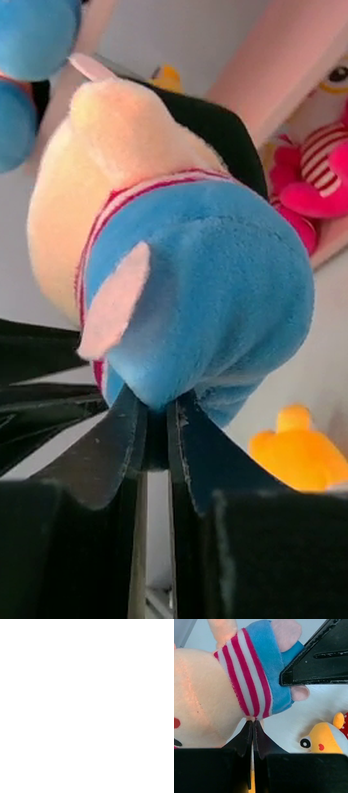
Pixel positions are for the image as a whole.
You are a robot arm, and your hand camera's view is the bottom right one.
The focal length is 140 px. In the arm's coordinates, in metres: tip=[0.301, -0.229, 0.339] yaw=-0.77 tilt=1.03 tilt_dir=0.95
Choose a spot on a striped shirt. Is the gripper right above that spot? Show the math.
Striped shirt: pixel (246, 680)
Where the gripper would land: (277, 725)
Offset right in the image: about 0.003 m
Offset up in the image: about 0.037 m
Image right, in the arm's axes = (cos(yaw), sin(yaw)) = (cos(-0.77), sin(-0.77)) = (0.718, -0.696)
Image up, in the arm's axes = (-sin(yaw), cos(yaw)) = (0.696, 0.718)
Move = offset right * image right + offset up * image up = 0.003 * (0.718, -0.696) + 0.037 * (0.696, 0.718) = (0.028, 0.024) m
Target = tip + move = (0.301, -0.229) + (0.028, 0.024) = (0.329, -0.205) m
Distance to move = sqrt(0.028^2 + 0.024^2) = 0.037 m
Lined up (within 0.02 m)? 0.037 >= 0.02, so no
